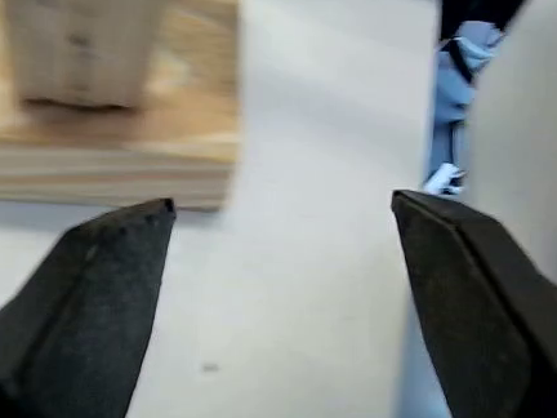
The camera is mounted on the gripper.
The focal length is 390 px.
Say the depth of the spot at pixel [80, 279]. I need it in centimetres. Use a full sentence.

The z-distance from the camera to the spot at pixel [80, 279] is 6.0 centimetres.

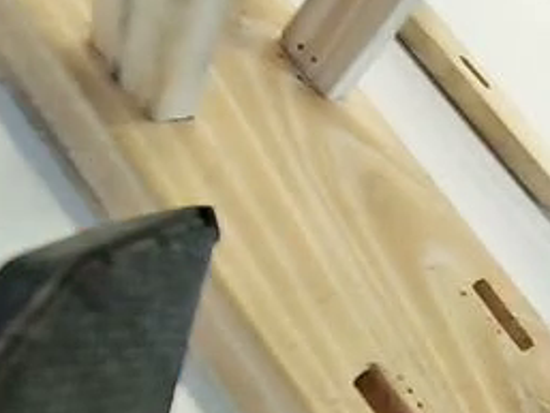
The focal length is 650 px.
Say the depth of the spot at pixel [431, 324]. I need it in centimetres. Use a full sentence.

The z-distance from the camera to the spot at pixel [431, 324] is 22.4 centimetres.

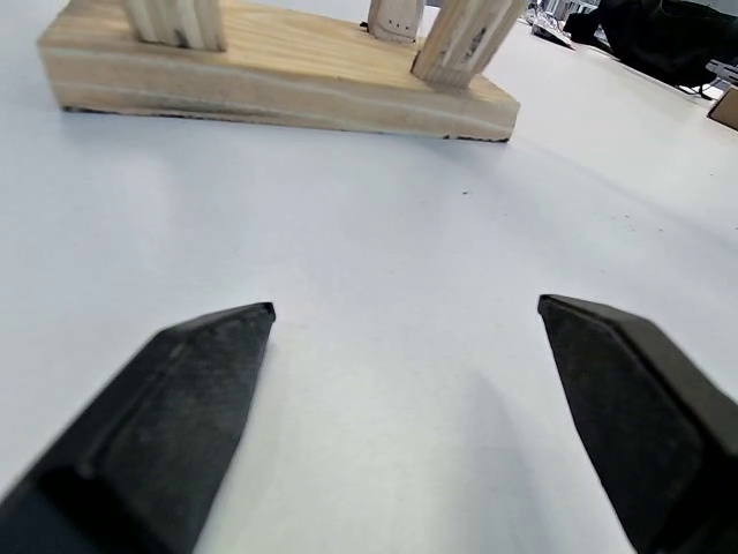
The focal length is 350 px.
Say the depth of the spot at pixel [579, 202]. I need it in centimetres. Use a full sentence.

The z-distance from the camera to the spot at pixel [579, 202] is 23.0 centimetres.

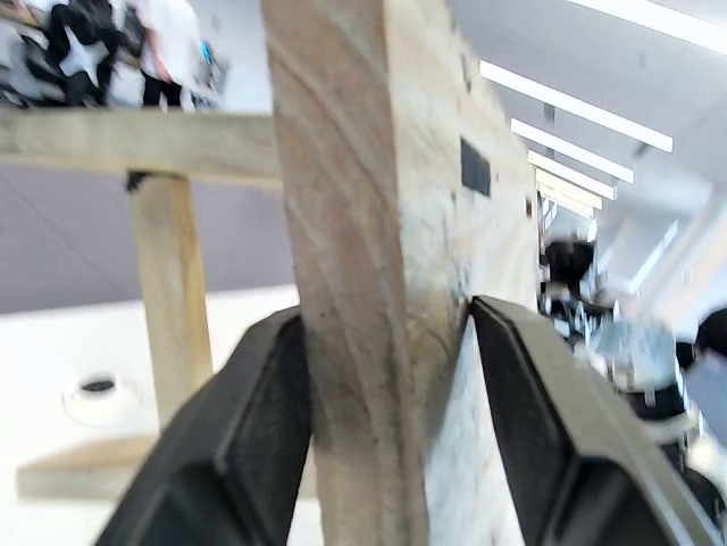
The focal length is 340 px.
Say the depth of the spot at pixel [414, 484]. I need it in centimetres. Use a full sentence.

The z-distance from the camera to the spot at pixel [414, 484] is 7.7 centimetres.

